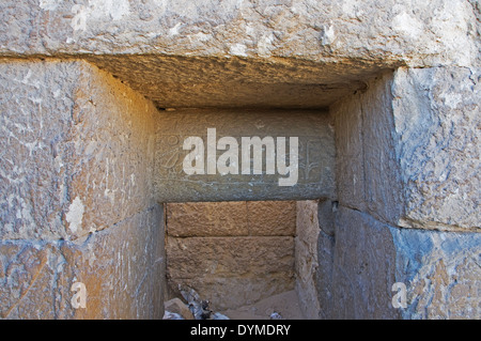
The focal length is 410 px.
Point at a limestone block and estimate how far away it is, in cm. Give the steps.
Location: (241, 128)
Edge pixels: (157, 156), (335, 152)
Span in pixels = sqrt((335 - 157)^2 + (156 - 152)^2) = 178 px
Real span ≈ 85.0 cm
Depth = focal length * real span / span in pixels = 410 * 85.0 / 178 = 195.8 cm
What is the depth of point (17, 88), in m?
1.24
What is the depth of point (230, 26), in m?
1.25
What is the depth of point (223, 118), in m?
1.95
